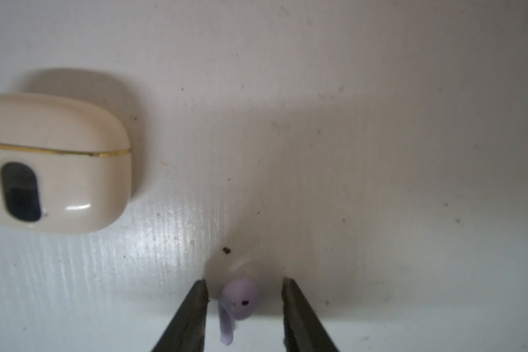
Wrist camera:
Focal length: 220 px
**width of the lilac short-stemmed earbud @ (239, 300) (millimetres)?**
14 mm

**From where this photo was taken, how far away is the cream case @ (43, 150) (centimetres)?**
6.8 cm

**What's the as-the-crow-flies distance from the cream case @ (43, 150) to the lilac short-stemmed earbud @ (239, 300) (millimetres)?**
89 mm

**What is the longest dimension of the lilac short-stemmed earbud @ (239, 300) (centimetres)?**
2.6 cm

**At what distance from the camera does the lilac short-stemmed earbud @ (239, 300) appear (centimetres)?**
9.5 cm

